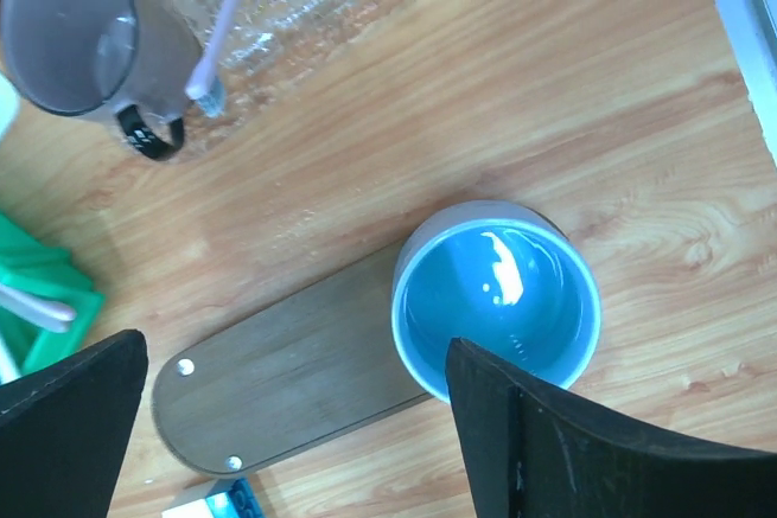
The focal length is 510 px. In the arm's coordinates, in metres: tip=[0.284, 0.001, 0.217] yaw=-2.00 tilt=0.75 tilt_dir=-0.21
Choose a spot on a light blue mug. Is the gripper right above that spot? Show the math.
Light blue mug: pixel (495, 287)
Where the gripper would land: (365, 268)
Gap right in the image ~ 0.080 m
Gap up in the image ~ -0.011 m
Image right, in the arm's axes = (cos(yaw), sin(yaw)) = (cos(-2.00), sin(-2.00)) = (-0.416, -0.909)
Image up, in the arm's axes = (-sin(yaw), cos(yaw)) = (0.909, -0.416)
Move = gap right * image right + gap up * image up = 0.080 * (-0.416, -0.909) + (-0.011) * (0.909, -0.416) = (-0.043, -0.068) m
Target = tip + move = (0.284, 0.001) + (-0.043, -0.068) = (0.241, -0.067) m
Distance to move = sqrt((-0.043)**2 + (-0.068)**2) = 0.080 m
Lined up (within 0.02 m)? 0.080 >= 0.02, so no
